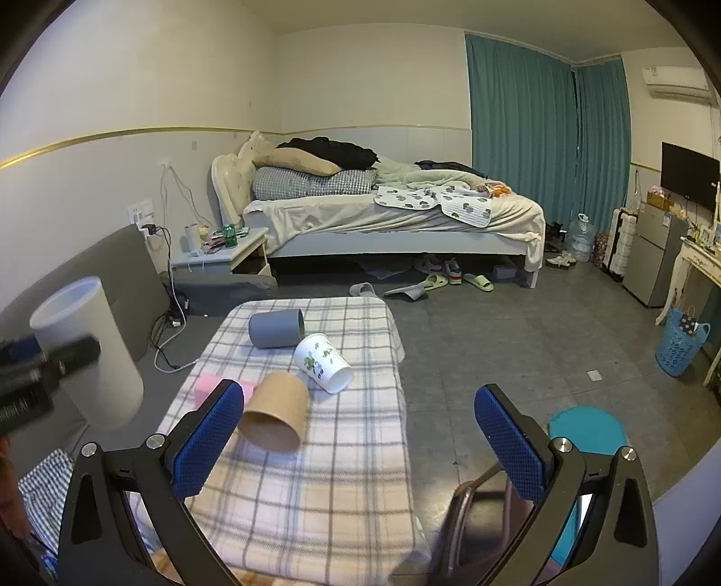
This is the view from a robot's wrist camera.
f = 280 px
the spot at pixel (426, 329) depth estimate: 4.5 ft
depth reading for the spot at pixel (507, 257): 6.5 ft
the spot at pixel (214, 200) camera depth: 5.0 ft
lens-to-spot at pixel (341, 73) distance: 7.3 ft
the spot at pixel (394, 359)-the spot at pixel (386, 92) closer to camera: the spot at pixel (394, 359)
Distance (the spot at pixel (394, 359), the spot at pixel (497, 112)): 10.7 ft
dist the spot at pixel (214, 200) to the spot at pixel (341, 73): 6.7 ft
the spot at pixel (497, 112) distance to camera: 7.6 ft
